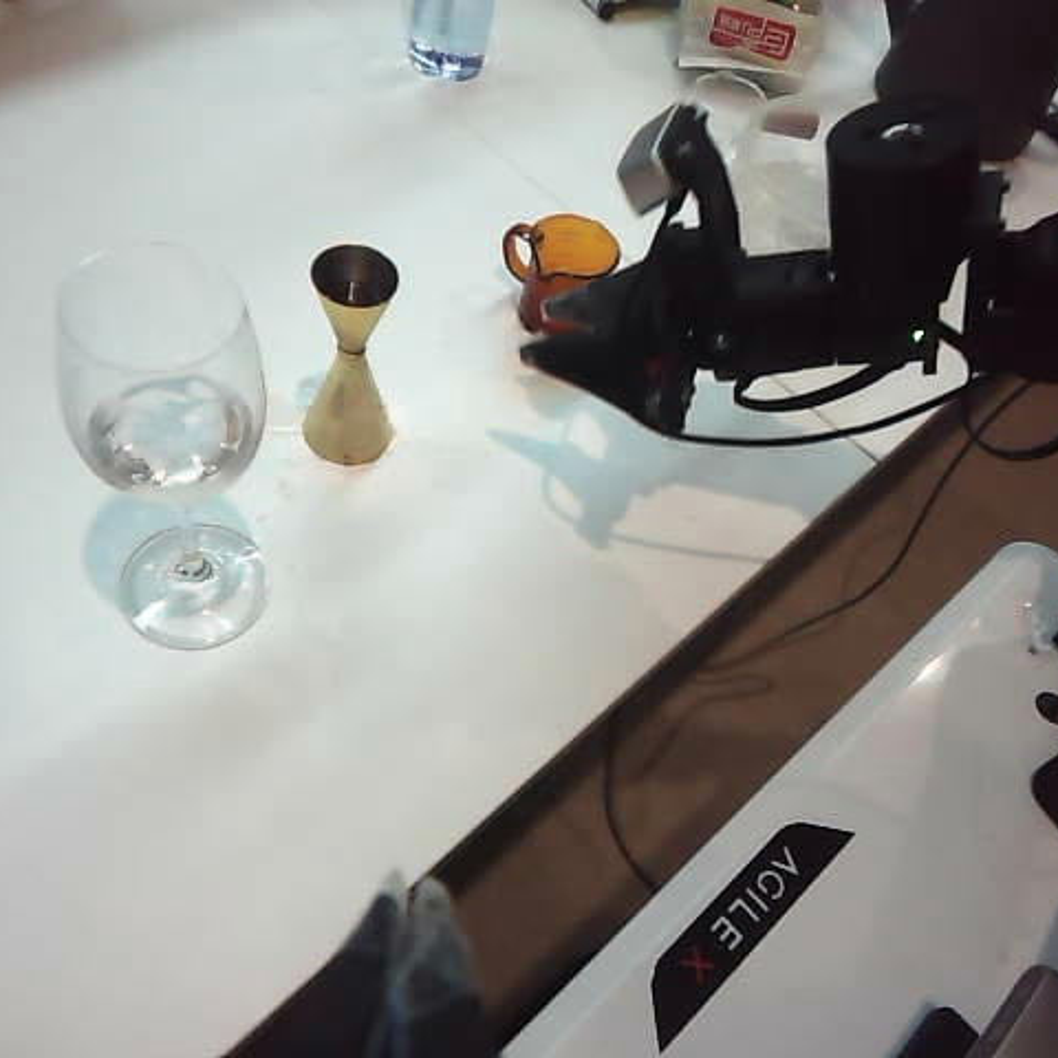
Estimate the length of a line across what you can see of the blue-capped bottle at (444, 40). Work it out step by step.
Real span ≈ 6.4 cm
Edge pixels: (406, 40), (488, 40)
Span in the image = 488 - 406 = 82 px
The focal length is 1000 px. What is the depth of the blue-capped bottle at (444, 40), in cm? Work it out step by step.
Distance from the camera = focal length · real span / span in the image = 1000 · 6.4 / 82 = 78.0 cm
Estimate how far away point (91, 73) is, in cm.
73.5
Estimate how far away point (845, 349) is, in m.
0.472
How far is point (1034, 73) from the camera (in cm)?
80.4
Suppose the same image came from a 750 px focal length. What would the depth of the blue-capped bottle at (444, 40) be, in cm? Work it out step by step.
Distance from the camera = focal length · real span / span in the image = 750 · 6.4 / 82 = 58.5 cm
